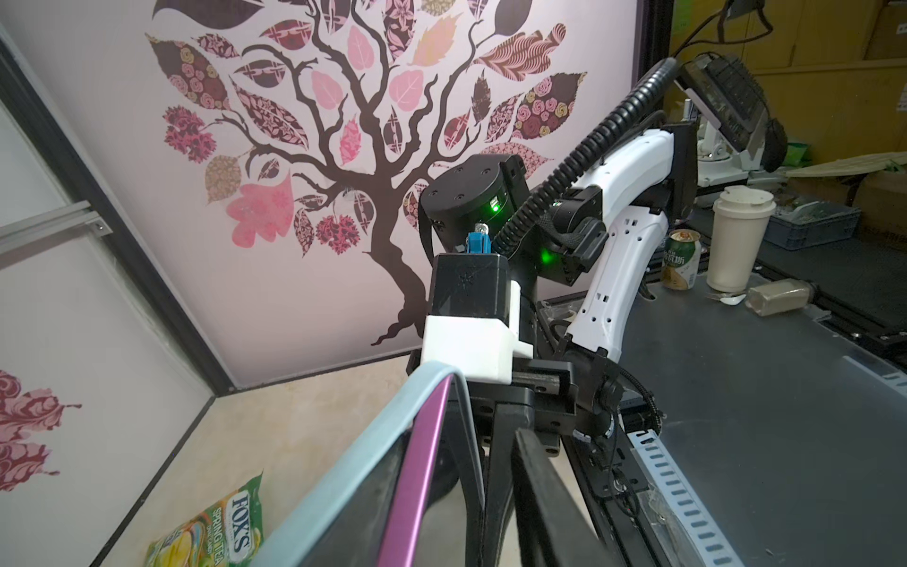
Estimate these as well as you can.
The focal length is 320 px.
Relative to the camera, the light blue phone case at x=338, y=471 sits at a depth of 7.2 cm.
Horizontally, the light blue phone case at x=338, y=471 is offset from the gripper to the left.
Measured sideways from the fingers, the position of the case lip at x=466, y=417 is 0.4 cm to the right.
